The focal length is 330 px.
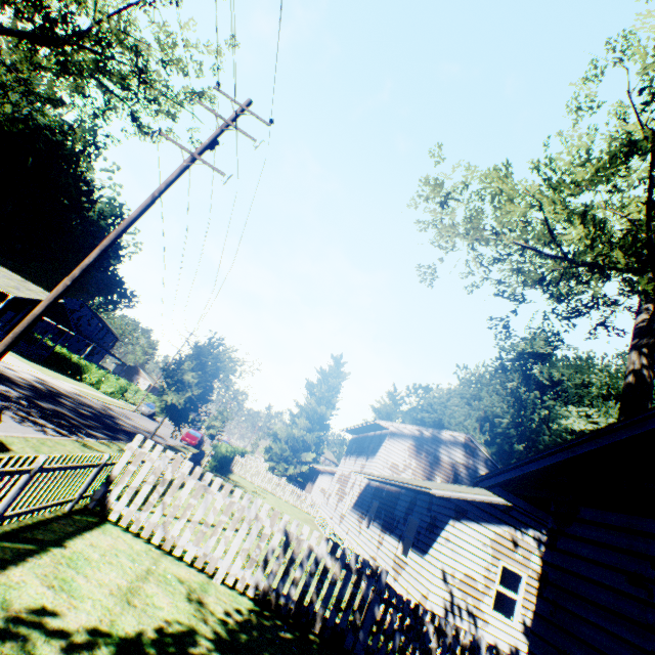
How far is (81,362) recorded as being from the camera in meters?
42.2

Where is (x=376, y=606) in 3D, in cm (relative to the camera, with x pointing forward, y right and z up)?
(818, 121, -697)

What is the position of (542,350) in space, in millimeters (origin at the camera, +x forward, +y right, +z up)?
(37469, 24647, -2635)

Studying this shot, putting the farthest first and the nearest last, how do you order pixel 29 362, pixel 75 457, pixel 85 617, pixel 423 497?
pixel 29 362 > pixel 423 497 > pixel 75 457 > pixel 85 617

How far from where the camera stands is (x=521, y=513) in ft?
39.4

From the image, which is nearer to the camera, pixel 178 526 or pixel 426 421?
pixel 178 526

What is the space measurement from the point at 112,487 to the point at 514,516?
43.9ft

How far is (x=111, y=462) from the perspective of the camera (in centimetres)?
822

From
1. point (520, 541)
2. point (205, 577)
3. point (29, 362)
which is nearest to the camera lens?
point (205, 577)

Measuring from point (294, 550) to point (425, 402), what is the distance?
114 feet

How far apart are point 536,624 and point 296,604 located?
5.49m

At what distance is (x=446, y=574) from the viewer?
10867mm

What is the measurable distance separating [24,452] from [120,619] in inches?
257

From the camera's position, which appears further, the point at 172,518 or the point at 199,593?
the point at 172,518

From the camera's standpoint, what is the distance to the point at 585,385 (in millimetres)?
37688

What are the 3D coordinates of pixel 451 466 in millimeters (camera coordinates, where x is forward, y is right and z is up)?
(22172, 8418, -9388)

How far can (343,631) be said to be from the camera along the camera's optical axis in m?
7.88

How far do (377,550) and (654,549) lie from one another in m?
13.9

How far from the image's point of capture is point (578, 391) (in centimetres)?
3522

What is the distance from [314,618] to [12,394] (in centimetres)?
1649

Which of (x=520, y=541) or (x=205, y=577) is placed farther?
(x=520, y=541)

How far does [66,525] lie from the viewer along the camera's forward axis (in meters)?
6.70

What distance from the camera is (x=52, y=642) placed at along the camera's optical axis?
13.1 ft
